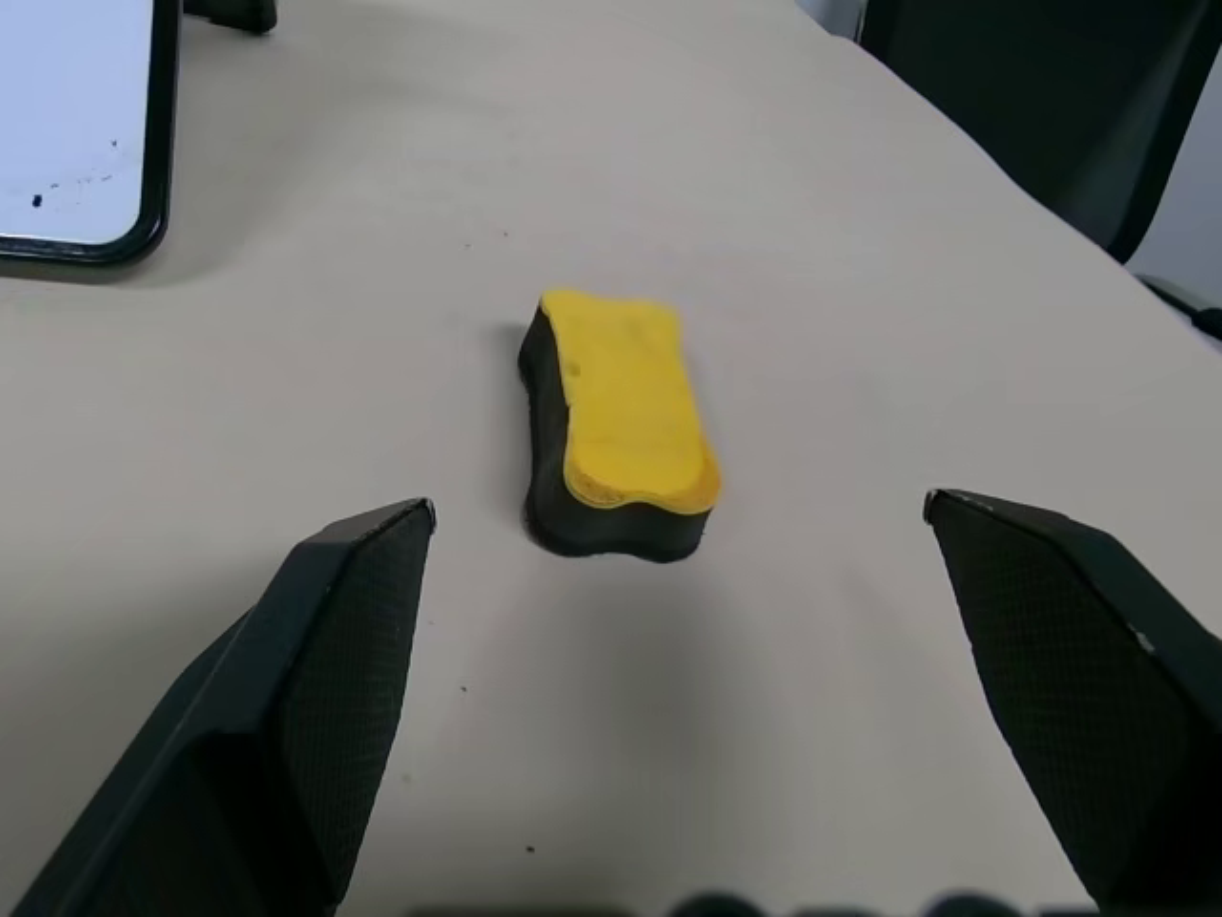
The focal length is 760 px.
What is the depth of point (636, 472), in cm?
14.2
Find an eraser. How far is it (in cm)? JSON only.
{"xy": [625, 478], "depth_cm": 14.0}
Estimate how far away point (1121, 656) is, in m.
0.066
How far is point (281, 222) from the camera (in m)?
0.210
